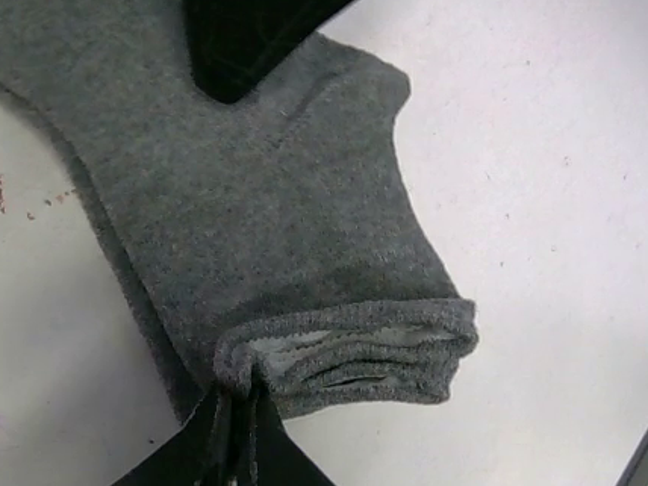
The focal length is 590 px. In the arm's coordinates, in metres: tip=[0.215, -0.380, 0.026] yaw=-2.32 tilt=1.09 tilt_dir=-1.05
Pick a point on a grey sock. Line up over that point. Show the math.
Grey sock: at (280, 265)
Where the gripper would land: (221, 396)
Error right in the picture ≈ 0.009 m
Error up in the picture ≈ 0.034 m
Picture right, in the arm's axes = (cos(yaw), sin(yaw)) = (cos(-2.32), sin(-2.32)) = (-0.681, -0.732)
Picture up, in the arm's axes = (-sin(yaw), cos(yaw)) = (0.732, -0.681)
Move = error right · picture right + error up · picture up = 0.009 · (-0.681, -0.732) + 0.034 · (0.732, -0.681) = (0.019, -0.030) m
Goal = tip + move = (0.215, -0.380) + (0.019, -0.030) = (0.234, -0.410) m
Distance to move = √(0.019² + (-0.030)²) = 0.036 m
Lined up before the move (within 0.02 m)? 0.036 ≥ 0.02, so no
